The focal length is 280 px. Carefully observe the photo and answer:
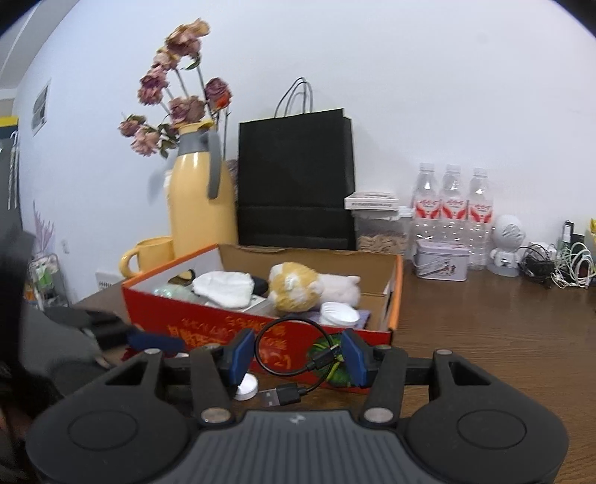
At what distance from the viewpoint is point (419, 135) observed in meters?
0.54

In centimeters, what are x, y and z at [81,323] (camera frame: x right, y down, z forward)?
(-16.2, 4.1, 15.6)

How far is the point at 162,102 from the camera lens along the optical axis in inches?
28.75

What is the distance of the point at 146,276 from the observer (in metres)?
0.35

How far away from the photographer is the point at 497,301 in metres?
0.38

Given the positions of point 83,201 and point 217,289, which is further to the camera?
point 83,201

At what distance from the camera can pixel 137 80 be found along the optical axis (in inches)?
29.17

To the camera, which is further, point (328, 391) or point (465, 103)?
point (465, 103)

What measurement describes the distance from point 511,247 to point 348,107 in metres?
0.49

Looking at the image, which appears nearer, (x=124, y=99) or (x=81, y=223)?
(x=124, y=99)

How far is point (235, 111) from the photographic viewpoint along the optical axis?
66.1 cm

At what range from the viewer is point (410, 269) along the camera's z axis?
547 millimetres

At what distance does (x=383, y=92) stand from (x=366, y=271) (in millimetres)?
439

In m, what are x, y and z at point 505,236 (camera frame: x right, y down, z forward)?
(0.449, -0.069, 0.476)

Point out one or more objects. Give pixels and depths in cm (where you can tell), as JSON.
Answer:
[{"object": "yellow jug", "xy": [201, 201], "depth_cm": 48.5}, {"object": "black paper bag", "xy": [295, 178], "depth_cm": 55.9}, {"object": "tin", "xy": [441, 262], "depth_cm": 47.7}, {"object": "white cloth", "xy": [223, 288], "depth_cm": 32.5}, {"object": "white lid", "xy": [339, 314], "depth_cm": 28.0}, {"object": "looped black USB cable", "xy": [294, 350]}]

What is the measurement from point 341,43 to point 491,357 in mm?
724

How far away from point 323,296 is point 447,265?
0.29m

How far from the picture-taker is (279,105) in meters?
0.62
